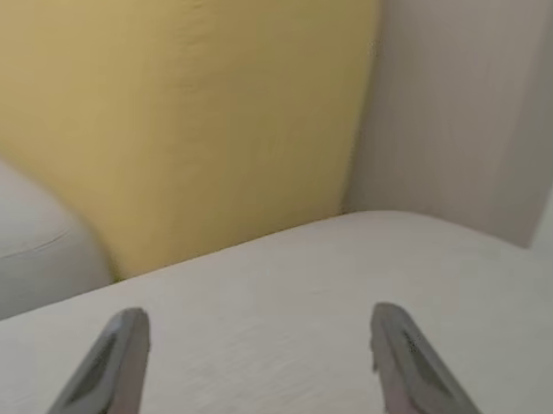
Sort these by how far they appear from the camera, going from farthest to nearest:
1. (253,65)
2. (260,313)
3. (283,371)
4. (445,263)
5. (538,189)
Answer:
1. (538,189)
2. (253,65)
3. (445,263)
4. (260,313)
5. (283,371)

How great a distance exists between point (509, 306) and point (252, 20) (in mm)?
332

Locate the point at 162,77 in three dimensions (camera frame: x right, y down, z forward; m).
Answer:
(-0.104, -0.116, 0.524)

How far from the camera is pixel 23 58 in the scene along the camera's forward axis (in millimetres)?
668

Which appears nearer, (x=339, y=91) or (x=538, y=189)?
(x=339, y=91)

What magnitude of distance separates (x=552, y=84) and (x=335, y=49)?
0.256 meters

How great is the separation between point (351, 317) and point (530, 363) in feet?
0.381

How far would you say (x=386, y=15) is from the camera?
2.299 feet

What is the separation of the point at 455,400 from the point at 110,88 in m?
0.536

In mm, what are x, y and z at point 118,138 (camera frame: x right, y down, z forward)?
(-158, -68, 571)

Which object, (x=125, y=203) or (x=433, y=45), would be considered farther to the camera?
(x=433, y=45)

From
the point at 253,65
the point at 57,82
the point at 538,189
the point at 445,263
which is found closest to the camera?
the point at 445,263

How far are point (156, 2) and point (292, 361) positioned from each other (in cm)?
34.4

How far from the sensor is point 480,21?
0.633 meters

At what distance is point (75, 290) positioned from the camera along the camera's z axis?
1.780 feet

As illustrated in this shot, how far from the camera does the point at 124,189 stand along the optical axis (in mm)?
585

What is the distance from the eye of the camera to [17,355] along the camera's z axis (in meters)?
0.307

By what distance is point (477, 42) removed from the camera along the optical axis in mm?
640

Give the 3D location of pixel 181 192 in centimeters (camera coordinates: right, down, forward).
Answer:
(-9.4, -1.4, 56.4)

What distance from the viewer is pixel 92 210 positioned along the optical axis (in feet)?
2.044

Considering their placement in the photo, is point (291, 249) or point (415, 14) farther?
point (415, 14)

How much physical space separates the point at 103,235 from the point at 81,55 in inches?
7.41

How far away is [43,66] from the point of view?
0.641 metres
